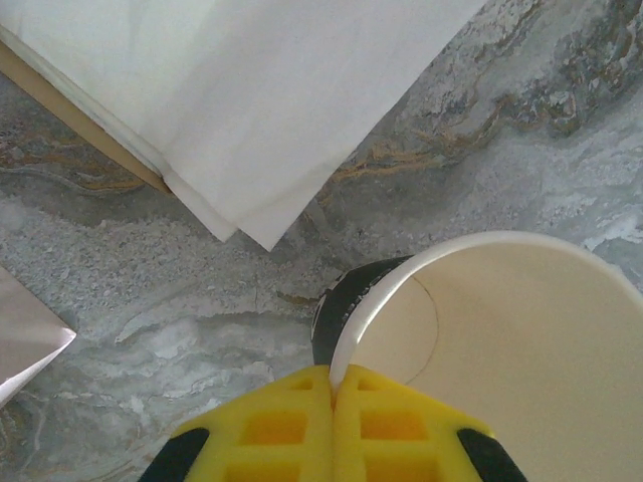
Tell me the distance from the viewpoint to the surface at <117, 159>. 131 millimeters
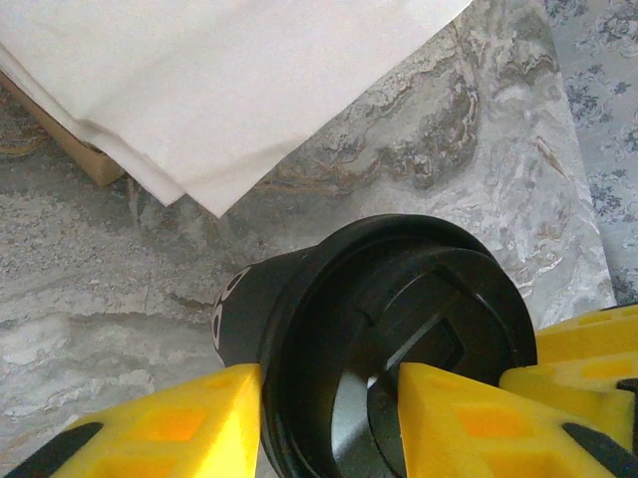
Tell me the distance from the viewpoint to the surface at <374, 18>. 157 millimeters
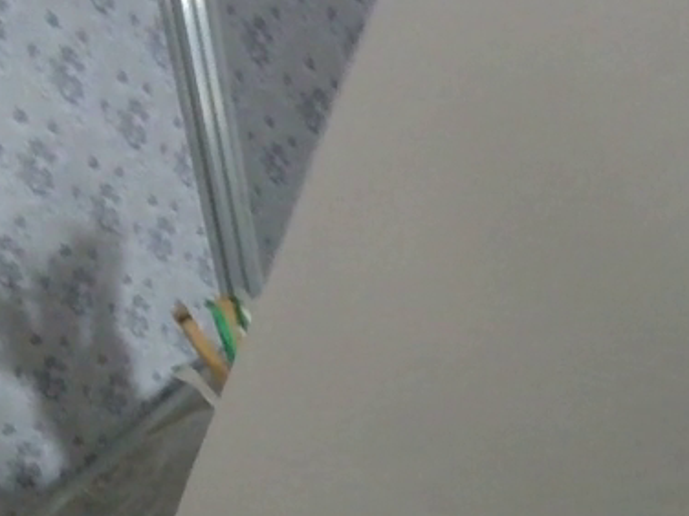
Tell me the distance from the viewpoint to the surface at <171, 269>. 817 millimeters
